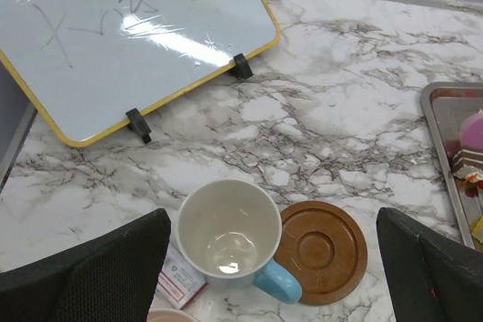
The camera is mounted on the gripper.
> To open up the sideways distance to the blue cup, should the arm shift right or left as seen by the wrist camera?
right
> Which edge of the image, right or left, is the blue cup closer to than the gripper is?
left
